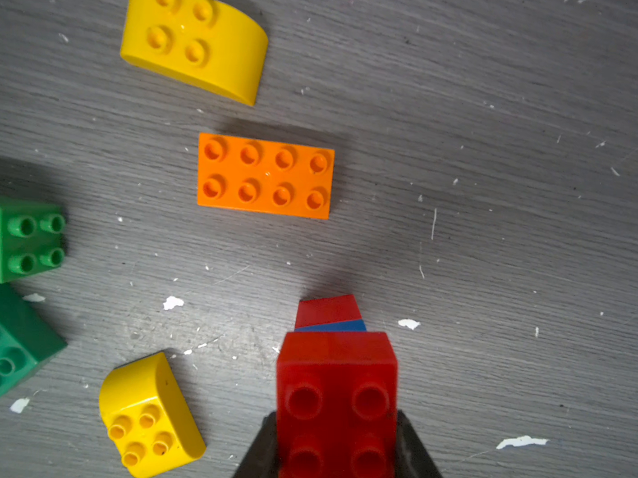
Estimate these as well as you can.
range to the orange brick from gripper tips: 4.0 in
